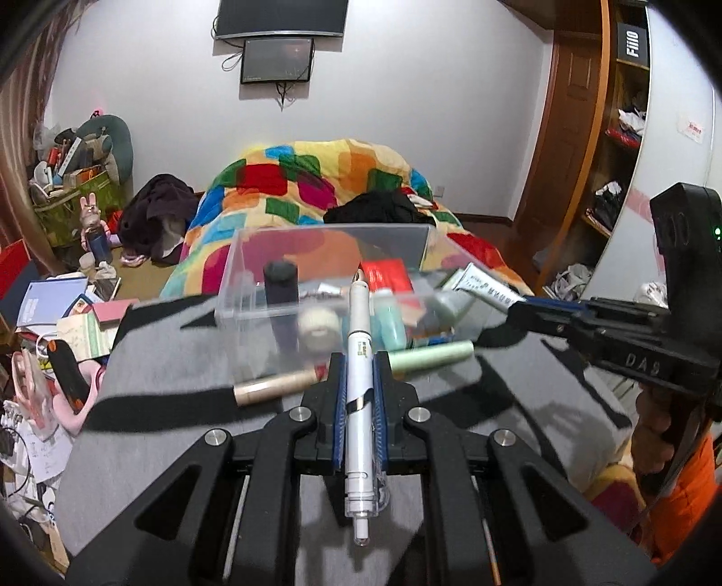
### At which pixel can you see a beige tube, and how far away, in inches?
(271, 386), 7.7 in

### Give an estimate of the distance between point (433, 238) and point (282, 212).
18.9 in

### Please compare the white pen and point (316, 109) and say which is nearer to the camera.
the white pen

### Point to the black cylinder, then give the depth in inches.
(280, 282), 7.3 in

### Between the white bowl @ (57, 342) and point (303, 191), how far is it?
I can't answer that: there isn't a white bowl in the photo.

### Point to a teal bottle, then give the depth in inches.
(391, 327), 8.9 in

